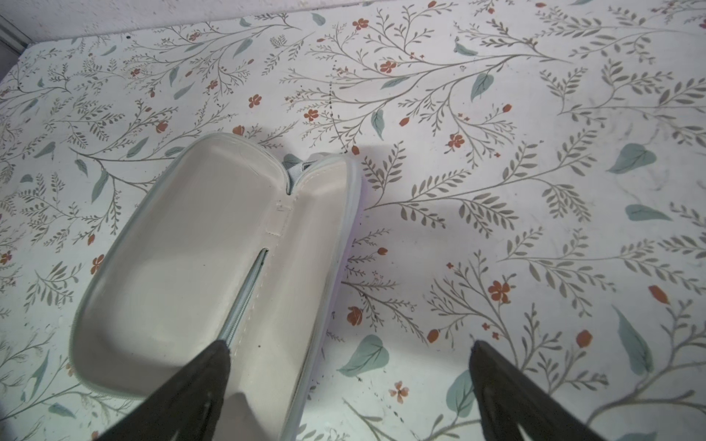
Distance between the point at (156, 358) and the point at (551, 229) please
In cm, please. 29.2 centimetres
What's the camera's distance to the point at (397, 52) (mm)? 260 millimetres
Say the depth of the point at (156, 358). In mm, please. 177 millimetres
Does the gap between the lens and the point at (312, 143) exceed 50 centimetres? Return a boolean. false
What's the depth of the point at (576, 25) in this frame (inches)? 9.0 inches
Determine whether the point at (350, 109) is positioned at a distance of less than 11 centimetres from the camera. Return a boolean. false
